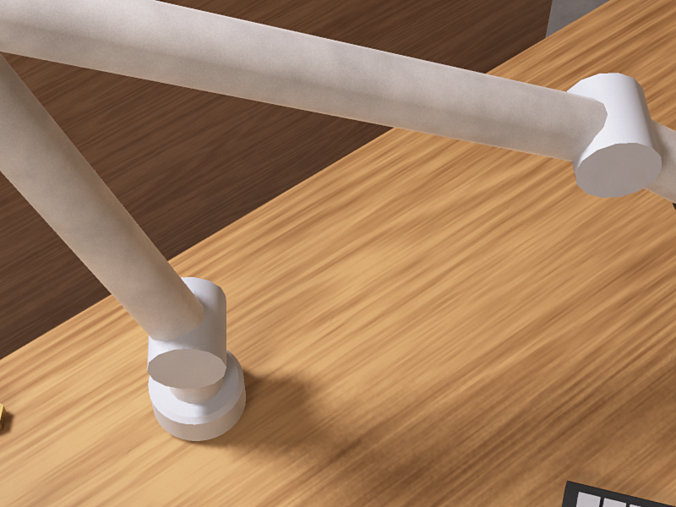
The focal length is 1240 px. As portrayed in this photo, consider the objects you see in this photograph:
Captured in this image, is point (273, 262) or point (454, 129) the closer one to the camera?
point (454, 129)

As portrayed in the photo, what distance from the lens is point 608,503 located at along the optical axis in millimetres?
916

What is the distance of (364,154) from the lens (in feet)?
3.725

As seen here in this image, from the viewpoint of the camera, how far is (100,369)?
1002mm

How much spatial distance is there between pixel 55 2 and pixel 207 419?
0.395 metres

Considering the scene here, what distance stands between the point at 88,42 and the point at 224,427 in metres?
0.394

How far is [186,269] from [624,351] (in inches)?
14.64

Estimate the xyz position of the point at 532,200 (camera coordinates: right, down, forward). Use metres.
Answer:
(0.173, -0.047, 1.104)

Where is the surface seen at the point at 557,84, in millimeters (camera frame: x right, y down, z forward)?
(209, -162, 1187)

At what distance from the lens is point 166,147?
1460 mm

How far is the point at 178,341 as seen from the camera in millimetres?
866

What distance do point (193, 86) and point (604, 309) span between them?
1.568ft

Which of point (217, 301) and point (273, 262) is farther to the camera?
point (273, 262)

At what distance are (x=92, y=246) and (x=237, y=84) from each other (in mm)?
156

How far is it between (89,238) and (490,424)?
369 mm

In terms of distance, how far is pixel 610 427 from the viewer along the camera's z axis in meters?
0.972

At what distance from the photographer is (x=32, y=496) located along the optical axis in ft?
3.073

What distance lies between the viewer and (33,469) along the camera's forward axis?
0.950 meters

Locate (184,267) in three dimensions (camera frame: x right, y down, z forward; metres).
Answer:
(-0.131, 0.012, 1.061)

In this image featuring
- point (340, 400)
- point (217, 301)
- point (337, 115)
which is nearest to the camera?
point (337, 115)

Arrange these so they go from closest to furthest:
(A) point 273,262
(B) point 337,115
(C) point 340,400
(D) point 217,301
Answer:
(B) point 337,115 < (D) point 217,301 < (C) point 340,400 < (A) point 273,262

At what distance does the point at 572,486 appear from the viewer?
3.042ft

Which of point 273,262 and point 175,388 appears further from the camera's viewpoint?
point 273,262
